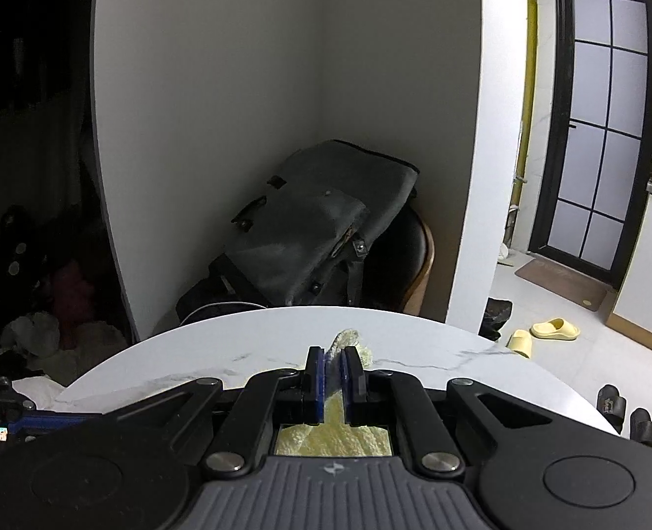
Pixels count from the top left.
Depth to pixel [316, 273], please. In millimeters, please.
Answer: about 731 millimeters
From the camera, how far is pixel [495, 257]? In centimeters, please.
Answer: about 95.2 centimeters
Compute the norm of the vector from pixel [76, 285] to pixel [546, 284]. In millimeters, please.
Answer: about 2577 millimeters
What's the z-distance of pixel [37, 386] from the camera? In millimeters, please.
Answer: about 586 millimeters
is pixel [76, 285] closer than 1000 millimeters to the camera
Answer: no
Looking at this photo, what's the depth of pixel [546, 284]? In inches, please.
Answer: about 75.4 inches
